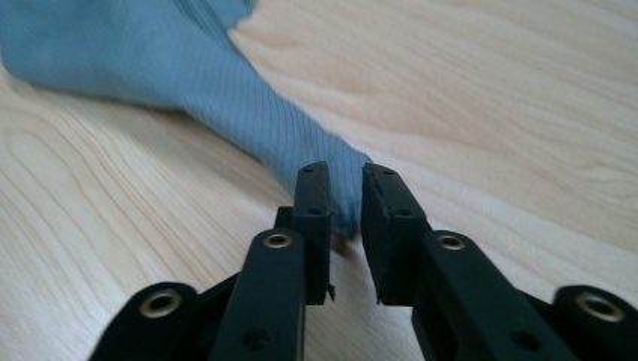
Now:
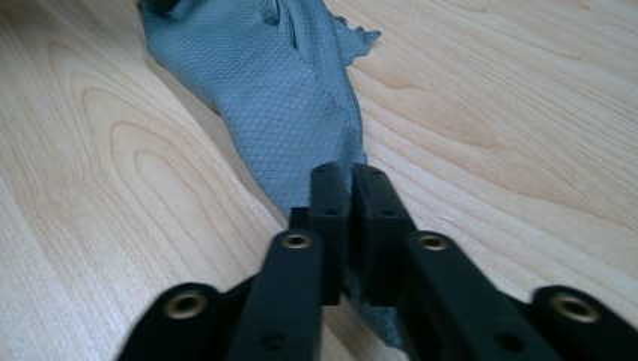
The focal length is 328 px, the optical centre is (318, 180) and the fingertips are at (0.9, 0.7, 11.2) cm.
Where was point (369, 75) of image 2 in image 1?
[253, 37]
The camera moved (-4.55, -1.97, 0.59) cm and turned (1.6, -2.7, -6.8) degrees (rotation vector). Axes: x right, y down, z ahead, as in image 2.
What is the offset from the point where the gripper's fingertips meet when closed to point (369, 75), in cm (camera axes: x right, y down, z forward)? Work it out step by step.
Same point in image 1: (253, 37)
Lens distortion: small
Corrected for the turn = (253, 37) rotated by (-1.6, 2.7, 6.8) degrees = (286, 43)
Shift in x = 286 − 369 = -83 px
Pixels from centre = 286 − 318 = -32 px
Depth = (focal length × move right − pixels from centre × move ahead) ÷ shift = (328 × (-4.55) − (-32) × 0.59) ÷ (-83) = (-1492.4 − (-18.88)) ÷ (-83) = -1473.52 ÷ (-83) = 17.8 cm
Right of the camera = (x − centre x) × depth ÷ focal length = (369 − 318) × 17.8 ÷ 328 = 2.8 cm
Down from the camera = (y − centre y) × depth ÷ focal length = (75 − 180) × 17.8 ÷ 328 = -5.7 cm
From the fingertips = (right, down, depth) − fingertips = (2.8, -5.7, 17.8) − (0.9, 0.7, 11.2) = (1.9, -6.4, 6.6) cm
Is that point where the fingertips would close? no
